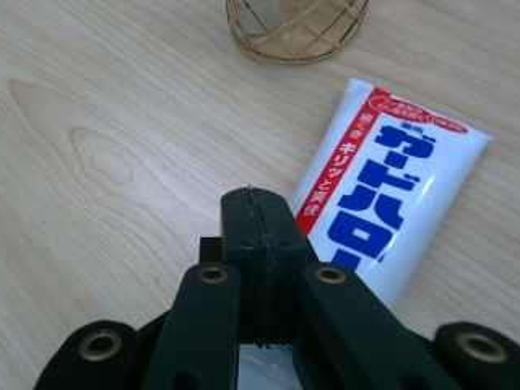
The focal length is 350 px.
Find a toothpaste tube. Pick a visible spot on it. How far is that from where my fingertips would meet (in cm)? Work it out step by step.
Where the fingertips would meet: at (248, 215), depth ≈ 11.2 cm
Toothpaste tube: at (397, 156), depth ≈ 12.4 cm
Forward = object depth − fingertip depth = 12.4 − 11.2 = 1.2 cm
Right of the fingertips ≈ 5.4 cm
Down from the fingertips ≈ -2.0 cm
Total distance = √(forward² + right² + down²) = √(1.2² + 5.4² + (-2.0)²) = 5.9 cm
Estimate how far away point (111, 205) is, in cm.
15.4
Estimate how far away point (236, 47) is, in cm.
18.8
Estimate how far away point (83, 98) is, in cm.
18.4
